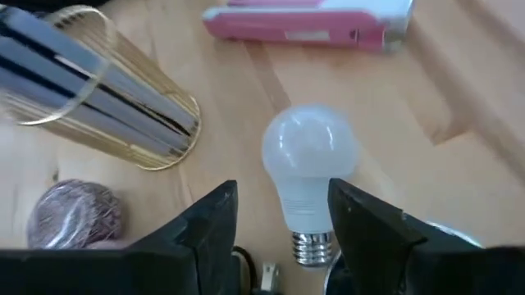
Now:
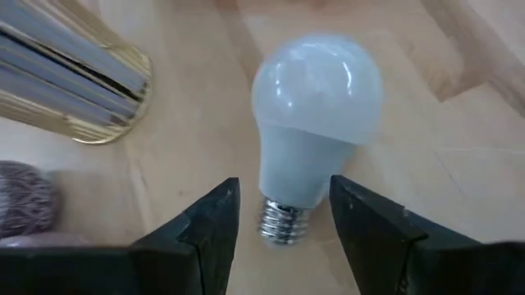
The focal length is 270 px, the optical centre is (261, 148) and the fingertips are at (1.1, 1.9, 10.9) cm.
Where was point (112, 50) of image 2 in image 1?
[171, 95]
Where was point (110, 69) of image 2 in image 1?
[169, 110]
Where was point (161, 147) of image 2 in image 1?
[207, 174]
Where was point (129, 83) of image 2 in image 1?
[182, 122]
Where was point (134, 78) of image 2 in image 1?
[187, 118]
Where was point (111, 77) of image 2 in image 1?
[169, 116]
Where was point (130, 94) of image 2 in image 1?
[184, 131]
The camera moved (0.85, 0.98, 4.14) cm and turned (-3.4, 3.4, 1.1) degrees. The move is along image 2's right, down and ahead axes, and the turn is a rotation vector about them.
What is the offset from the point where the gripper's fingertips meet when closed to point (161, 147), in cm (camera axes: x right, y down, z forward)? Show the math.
Same point in image 1: (207, 174)
Lens distortion: small
Corrected for the turn = (207, 174) rotated by (3.4, -3.4, -1.1) degrees = (191, 159)
Parallax in x = 191 − 161 = 30 px
Pixels from centre = 191 − 261 = -70 px
Depth = (focal length × move right − pixels from centre × move ahead) ÷ parallax = (270 × 0.85 − (-70) × 4.14) ÷ 30 = (229.5 − (-289.8)) ÷ 30 = 519.3 ÷ 30 = 17.3 cm
Right of the camera = (x − centre x) × depth ÷ focal length = (161 − 261) × 17.3 ÷ 270 = -6.4 cm
Down from the camera = (y − centre y) × depth ÷ focal length = (147 − 148) × 17.3 ÷ 270 = -0.1 cm
Offset = (right, down, depth) − fingertips = (-6.4, -0.1, 17.3) − (1.1, 1.9, 10.9) = (-7.5, -2.0, 6.4) cm
Would the fingertips close on that exact spot? no
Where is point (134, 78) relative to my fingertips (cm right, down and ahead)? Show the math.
Same point in image 1: (187, 118)
Lens distortion: small
Corrected for the turn = (187, 118) rotated by (3.4, -3.4, -1.1) degrees = (168, 103)
Parallax in x = 168 − 134 = 34 px
Pixels from centre = 168 − 261 = -93 px
Depth = (focal length × move right − pixels from centre × move ahead) ÷ parallax = (270 × 0.85 − (-93) × 4.14) ÷ 34 = (229.5 − (-385.02)) ÷ 34 = 614.52 ÷ 34 = 18.1 cm
Right of the camera = (x − centre x) × depth ÷ focal length = (134 − 261) × 18.1 ÷ 270 = -8.5 cm
Down from the camera = (y − centre y) × depth ÷ focal length = (78 − 148) × 18.1 ÷ 270 = -4.7 cm
Offset = (right, down, depth) − fingertips = (-8.5, -4.7, 18.1) − (1.1, 1.9, 10.9) = (-9.6, -6.6, 7.2) cm
Would the fingertips close on that exact spot? no
